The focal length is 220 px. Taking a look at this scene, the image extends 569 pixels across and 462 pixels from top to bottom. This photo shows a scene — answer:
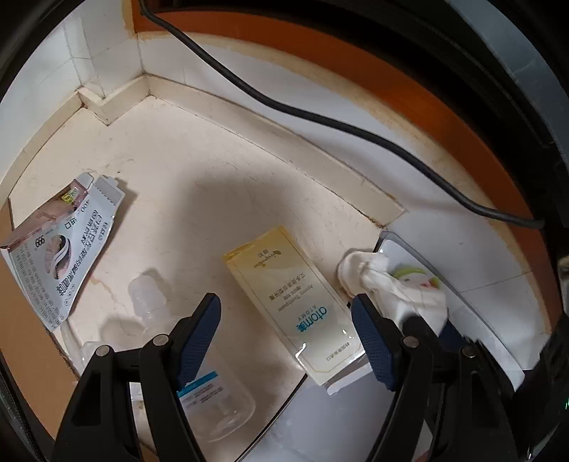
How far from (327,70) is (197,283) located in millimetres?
183

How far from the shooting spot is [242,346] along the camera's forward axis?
143 millimetres

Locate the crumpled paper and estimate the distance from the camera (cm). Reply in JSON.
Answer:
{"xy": [387, 284], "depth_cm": 14.9}

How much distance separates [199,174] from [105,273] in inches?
4.81

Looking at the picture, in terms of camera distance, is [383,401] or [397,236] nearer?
[383,401]

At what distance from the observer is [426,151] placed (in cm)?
12.8

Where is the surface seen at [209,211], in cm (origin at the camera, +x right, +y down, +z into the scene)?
(-6.1, -2.4, 17.3)

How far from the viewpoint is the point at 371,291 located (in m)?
0.15

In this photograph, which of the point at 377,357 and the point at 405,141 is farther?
the point at 405,141

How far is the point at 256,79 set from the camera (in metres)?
0.16

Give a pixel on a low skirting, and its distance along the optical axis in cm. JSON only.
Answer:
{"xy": [270, 131], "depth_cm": 20.3}

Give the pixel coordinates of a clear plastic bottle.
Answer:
(210, 395)

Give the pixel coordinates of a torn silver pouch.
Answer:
(60, 242)

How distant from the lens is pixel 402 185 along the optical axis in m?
0.17

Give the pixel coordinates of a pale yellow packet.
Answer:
[277, 280]

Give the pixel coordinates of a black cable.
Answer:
[320,117]

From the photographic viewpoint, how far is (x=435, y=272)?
212 millimetres

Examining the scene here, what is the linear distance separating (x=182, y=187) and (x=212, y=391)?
16.0 centimetres

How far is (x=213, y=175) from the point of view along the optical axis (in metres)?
0.18

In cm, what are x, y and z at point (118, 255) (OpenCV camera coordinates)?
(-13.6, 1.2, 14.4)

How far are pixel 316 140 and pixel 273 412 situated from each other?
0.760 ft

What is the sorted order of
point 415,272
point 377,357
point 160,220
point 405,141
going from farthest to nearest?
point 415,272 > point 160,220 > point 405,141 > point 377,357

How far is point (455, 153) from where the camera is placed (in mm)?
112
